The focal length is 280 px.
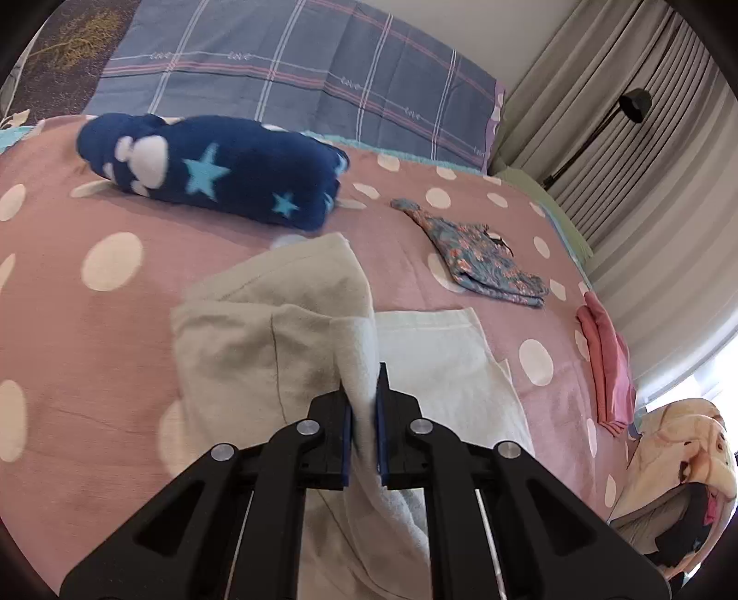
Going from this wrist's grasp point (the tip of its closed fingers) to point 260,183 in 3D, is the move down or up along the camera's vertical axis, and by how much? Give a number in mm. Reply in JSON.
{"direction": "up", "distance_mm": 142}

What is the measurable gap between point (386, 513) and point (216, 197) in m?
0.28

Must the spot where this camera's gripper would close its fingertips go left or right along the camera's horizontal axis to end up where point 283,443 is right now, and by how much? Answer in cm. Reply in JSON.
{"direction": "left", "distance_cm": 2.3}

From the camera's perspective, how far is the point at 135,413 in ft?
0.43

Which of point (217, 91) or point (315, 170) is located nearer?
point (315, 170)

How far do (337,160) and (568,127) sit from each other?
4.252 ft

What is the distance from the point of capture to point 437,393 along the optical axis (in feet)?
0.83

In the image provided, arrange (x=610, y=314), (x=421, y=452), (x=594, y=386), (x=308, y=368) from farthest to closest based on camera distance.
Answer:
(x=610, y=314), (x=594, y=386), (x=308, y=368), (x=421, y=452)

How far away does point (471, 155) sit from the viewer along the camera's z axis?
3.254 ft

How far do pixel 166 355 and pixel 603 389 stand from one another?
61.6 cm

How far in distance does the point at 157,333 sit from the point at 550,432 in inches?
17.38

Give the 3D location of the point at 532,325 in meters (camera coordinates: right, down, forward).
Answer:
(0.252, 0.039, 0.377)

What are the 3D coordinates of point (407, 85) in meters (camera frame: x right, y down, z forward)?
(0.140, -0.730, 0.758)

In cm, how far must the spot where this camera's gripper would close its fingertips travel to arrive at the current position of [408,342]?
14.9

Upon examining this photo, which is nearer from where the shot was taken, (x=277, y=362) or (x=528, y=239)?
(x=277, y=362)

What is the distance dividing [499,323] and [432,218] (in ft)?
0.64

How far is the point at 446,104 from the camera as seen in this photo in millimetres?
849

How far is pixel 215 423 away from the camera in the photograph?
5.64 inches

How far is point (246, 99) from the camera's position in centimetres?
56.8

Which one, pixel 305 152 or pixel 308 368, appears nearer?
pixel 308 368

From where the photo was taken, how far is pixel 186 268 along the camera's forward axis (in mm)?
214

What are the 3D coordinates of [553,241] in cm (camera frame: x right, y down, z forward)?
(57.3, -18.1, 72.4)

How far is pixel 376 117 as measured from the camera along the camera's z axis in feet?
2.48

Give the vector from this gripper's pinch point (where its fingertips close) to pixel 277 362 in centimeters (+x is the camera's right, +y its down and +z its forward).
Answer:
(-4.5, -0.3, 0.6)

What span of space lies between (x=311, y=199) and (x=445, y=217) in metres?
0.45

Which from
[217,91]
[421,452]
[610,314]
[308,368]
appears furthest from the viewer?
[610,314]

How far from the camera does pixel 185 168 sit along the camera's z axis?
0.21m
